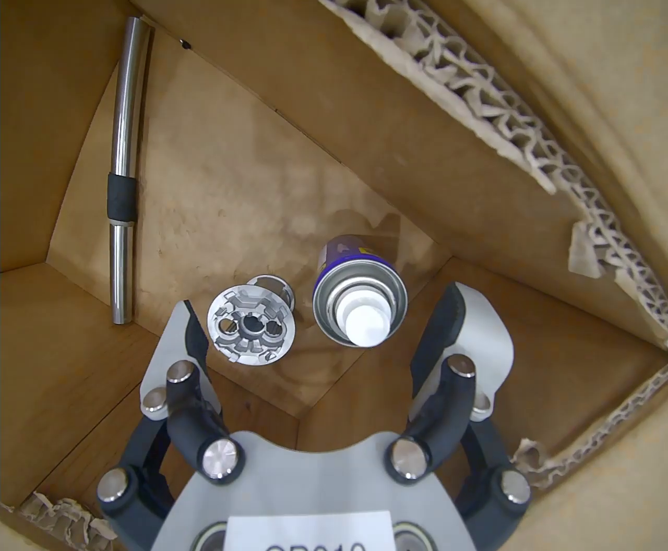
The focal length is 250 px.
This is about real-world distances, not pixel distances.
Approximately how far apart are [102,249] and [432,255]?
0.280 metres

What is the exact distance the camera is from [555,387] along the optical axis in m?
0.089

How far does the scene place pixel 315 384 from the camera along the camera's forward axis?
249 mm

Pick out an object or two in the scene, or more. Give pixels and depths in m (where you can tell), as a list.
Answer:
- round metal hub (253, 325): 0.172 m
- chrome rod (121, 171): 0.181 m
- upright spray can (359, 303)

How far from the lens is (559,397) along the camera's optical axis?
0.281ft

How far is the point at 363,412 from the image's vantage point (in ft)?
0.601

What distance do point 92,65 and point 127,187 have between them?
0.084 m

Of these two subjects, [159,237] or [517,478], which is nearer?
[517,478]

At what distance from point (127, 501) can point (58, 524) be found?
0.110 metres

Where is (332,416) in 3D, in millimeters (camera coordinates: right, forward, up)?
(9, 217, -120)

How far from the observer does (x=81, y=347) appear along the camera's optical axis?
0.618ft

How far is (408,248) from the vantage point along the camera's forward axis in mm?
204

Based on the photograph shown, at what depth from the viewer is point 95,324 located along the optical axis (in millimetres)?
210

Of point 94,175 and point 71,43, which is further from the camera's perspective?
point 94,175

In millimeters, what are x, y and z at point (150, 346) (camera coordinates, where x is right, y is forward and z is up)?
(-154, 228, -63)

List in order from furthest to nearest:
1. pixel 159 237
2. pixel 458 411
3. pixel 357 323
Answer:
pixel 159 237
pixel 357 323
pixel 458 411

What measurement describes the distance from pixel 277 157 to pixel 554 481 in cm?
22.0

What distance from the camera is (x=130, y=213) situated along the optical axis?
193 mm
